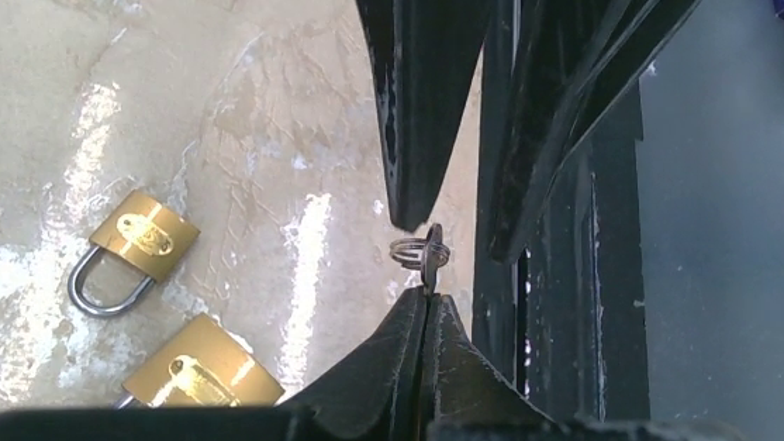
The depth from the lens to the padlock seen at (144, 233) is 25.5cm.
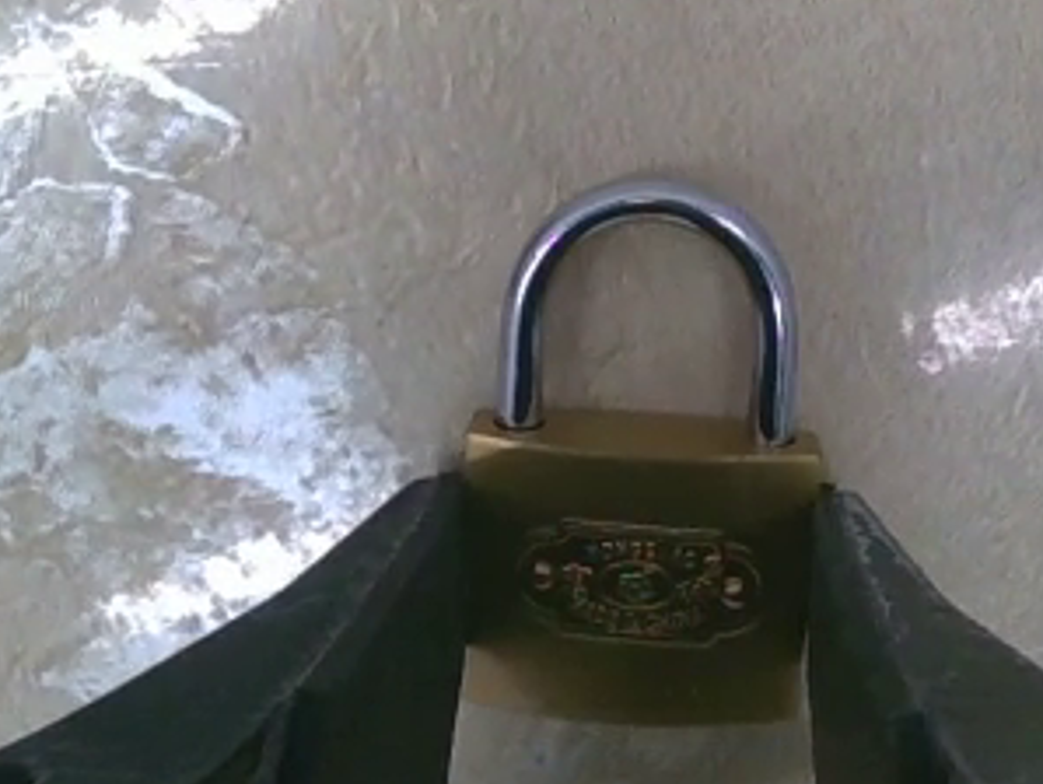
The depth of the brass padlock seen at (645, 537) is 14.2cm.
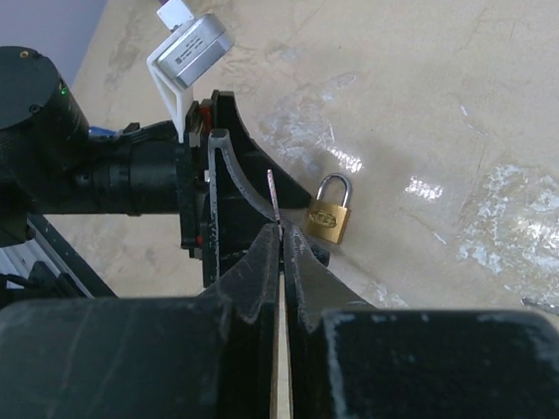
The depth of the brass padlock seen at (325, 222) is 33.3cm.
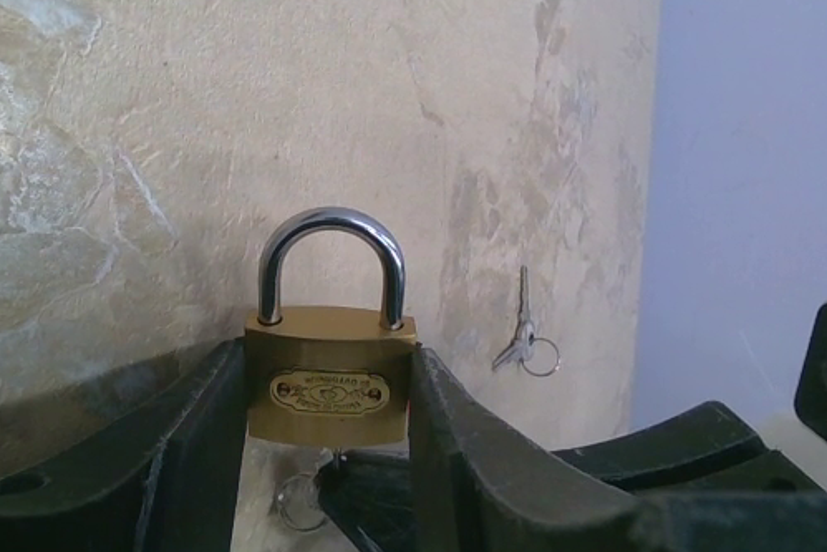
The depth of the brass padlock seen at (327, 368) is 13.9cm.
